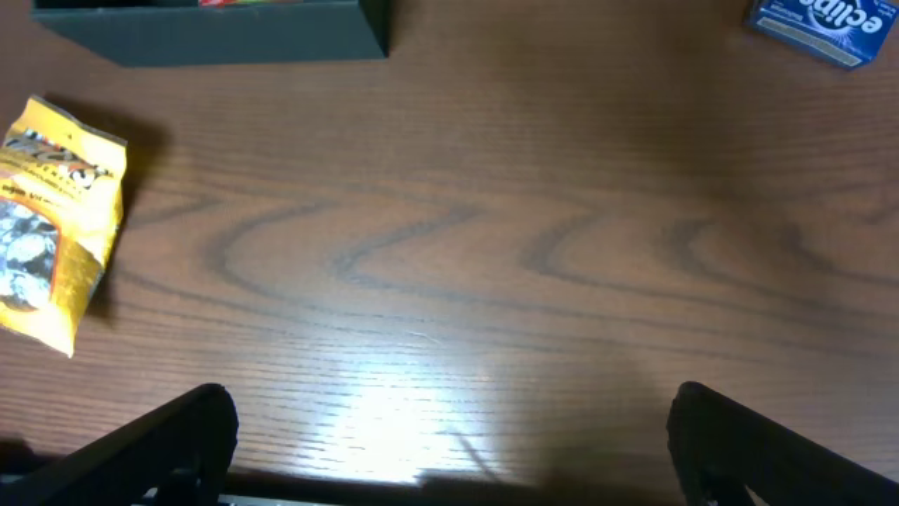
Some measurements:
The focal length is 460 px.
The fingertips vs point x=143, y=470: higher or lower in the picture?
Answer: In the picture, the fingertips appear higher than point x=143, y=470.
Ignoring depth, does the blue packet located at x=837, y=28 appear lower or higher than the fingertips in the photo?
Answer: In the photo, the blue packet located at x=837, y=28 appears higher than the fingertips.
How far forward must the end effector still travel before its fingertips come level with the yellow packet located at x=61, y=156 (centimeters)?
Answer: Around 23.6 centimeters forward.
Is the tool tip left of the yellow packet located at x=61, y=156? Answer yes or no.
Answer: no
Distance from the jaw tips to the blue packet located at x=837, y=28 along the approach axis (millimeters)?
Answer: Looks like 246 millimeters.
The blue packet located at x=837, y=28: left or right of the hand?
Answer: The answer is right.
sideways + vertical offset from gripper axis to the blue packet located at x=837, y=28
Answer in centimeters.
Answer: You'd move 24.4 centimeters right and 8.0 centimeters up.
